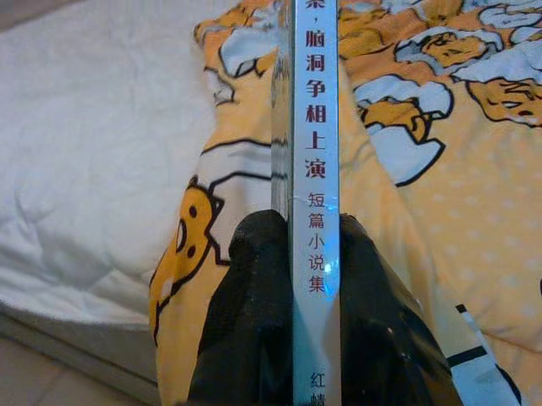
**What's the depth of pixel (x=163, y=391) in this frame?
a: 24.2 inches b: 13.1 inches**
b

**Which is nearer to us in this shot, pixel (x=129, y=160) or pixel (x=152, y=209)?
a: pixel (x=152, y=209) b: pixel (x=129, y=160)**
a

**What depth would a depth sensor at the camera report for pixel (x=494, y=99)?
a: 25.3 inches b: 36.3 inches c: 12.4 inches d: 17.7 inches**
d

